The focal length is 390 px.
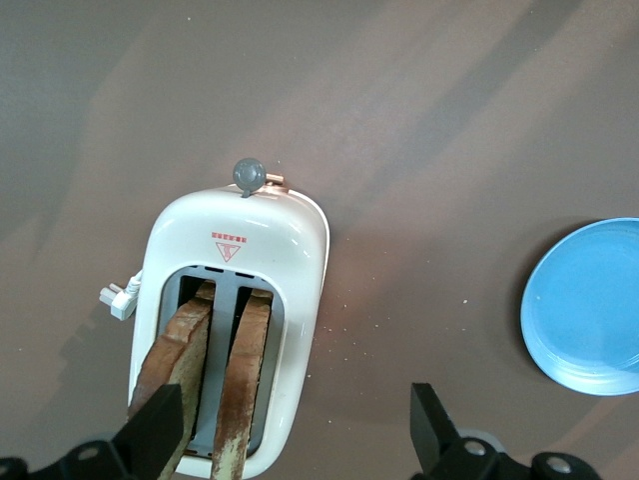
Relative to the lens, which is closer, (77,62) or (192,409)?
(192,409)

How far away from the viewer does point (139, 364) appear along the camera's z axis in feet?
0.931

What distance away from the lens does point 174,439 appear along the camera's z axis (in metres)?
0.141

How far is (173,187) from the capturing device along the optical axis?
42.1cm

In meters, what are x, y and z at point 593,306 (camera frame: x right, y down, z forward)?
(0.304, 0.070, 0.431)

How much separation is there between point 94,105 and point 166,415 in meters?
0.392

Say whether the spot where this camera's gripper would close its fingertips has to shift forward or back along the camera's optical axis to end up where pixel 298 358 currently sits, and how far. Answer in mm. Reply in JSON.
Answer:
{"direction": "forward", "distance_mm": 120}

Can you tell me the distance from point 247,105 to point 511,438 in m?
0.496

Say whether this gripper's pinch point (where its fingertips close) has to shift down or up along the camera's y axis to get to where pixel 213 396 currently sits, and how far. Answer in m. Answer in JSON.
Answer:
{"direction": "down", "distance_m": 0.053}

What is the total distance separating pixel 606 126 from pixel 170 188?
0.469 metres

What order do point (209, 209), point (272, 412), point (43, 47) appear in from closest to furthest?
1. point (209, 209)
2. point (272, 412)
3. point (43, 47)

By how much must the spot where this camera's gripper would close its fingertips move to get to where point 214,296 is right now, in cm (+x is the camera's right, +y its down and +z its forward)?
(-6.8, -2.5, 11.4)

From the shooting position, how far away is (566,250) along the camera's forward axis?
41.7cm

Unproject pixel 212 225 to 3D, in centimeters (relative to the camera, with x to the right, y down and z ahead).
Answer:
(-7.6, -1.3, 26.3)

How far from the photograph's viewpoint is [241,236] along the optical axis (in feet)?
0.866

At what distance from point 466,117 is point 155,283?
0.340m

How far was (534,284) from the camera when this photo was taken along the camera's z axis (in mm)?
425

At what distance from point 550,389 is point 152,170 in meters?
0.523

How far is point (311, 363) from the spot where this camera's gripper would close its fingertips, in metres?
0.302

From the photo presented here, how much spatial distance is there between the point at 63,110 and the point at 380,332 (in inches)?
16.69

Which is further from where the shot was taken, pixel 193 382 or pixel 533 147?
pixel 533 147

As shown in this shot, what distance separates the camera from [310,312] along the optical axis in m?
0.280

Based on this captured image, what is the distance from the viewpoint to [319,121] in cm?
40.7

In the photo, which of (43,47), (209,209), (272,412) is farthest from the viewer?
(43,47)

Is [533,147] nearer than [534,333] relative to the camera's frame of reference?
Yes

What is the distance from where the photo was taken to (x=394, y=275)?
0.435 metres

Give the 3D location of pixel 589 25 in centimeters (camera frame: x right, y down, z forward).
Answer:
(26.8, -22.0, 38.6)
